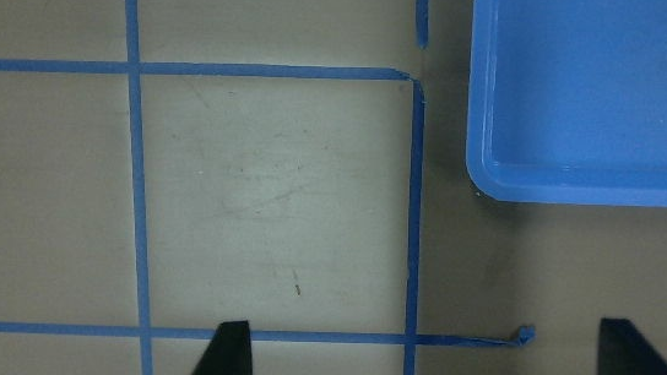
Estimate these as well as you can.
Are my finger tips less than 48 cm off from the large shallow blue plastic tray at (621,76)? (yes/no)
Yes.
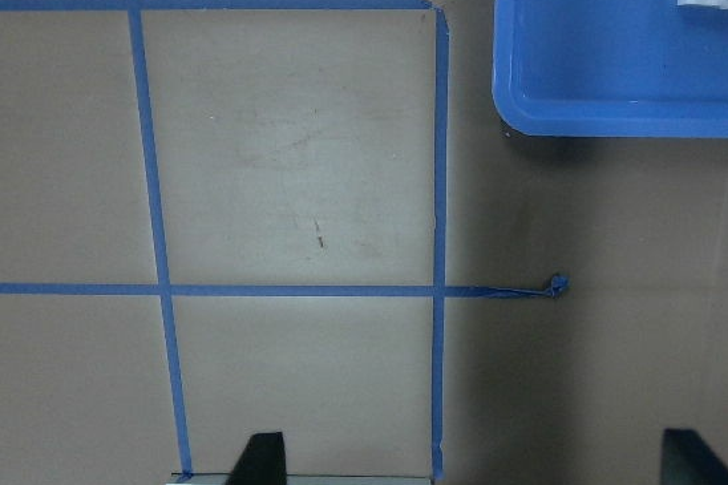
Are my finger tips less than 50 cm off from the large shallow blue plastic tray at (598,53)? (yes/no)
Yes.
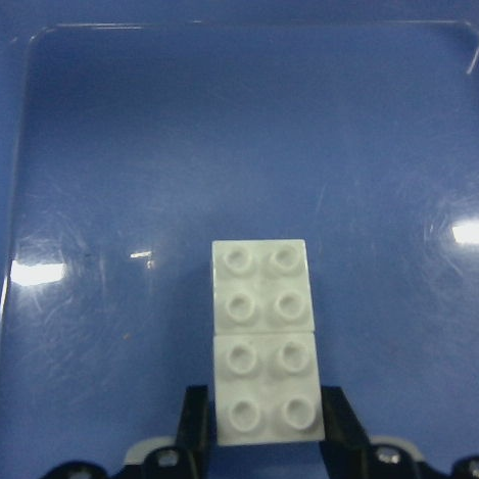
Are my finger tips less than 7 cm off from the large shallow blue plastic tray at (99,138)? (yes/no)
No.
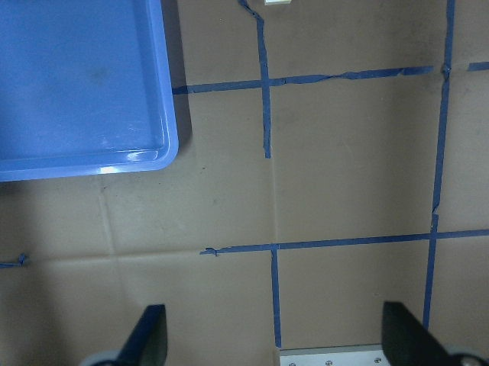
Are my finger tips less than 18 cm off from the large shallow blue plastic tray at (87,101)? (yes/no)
No.
